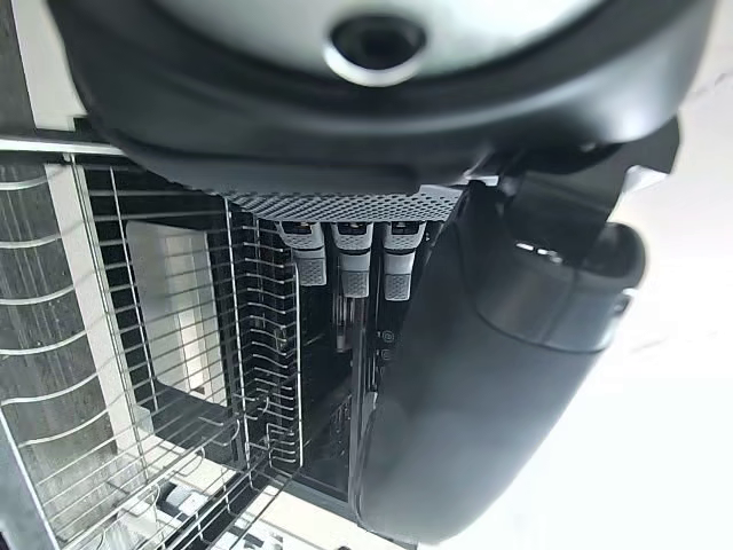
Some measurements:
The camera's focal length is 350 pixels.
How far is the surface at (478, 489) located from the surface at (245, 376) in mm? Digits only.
534
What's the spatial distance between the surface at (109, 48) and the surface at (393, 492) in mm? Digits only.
96
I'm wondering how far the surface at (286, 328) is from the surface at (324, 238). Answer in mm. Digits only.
372
